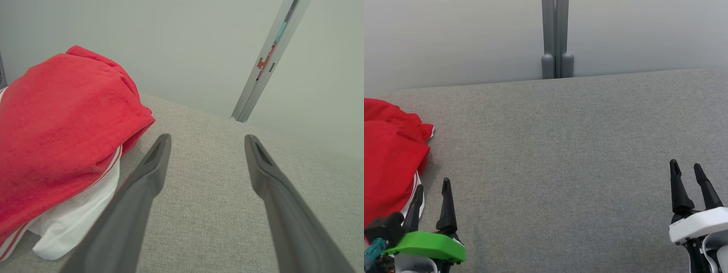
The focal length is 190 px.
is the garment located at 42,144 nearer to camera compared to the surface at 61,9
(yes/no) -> yes
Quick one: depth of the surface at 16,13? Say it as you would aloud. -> sixty-six centimetres
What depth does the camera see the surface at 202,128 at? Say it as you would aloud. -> thirty-seven centimetres
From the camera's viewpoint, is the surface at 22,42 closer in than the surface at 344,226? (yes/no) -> no
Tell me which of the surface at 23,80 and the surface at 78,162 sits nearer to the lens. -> the surface at 78,162
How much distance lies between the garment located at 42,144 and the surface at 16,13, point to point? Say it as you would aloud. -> eighty-two centimetres
